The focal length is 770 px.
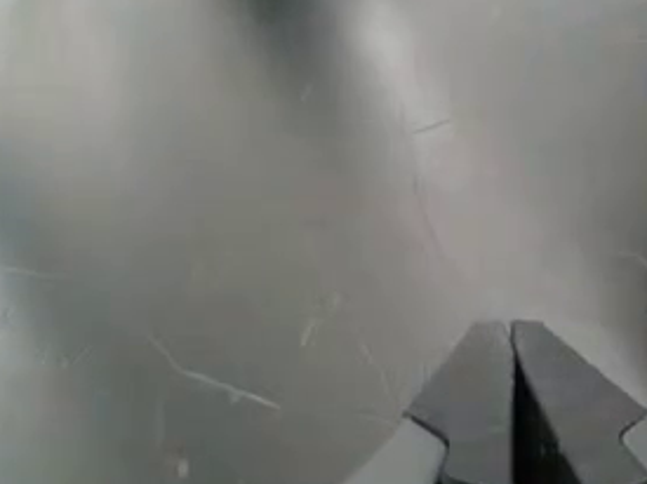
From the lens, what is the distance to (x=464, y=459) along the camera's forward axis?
6.5 cm

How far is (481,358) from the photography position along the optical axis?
0.293ft

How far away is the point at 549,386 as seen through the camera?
0.263 feet

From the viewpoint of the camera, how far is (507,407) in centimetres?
7.6

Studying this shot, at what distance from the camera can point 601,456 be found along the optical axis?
6.4 centimetres

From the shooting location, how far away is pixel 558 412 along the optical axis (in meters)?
0.074

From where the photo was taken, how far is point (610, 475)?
61 mm

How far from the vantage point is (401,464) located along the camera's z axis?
2.58 inches

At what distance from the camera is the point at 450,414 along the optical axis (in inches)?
2.92
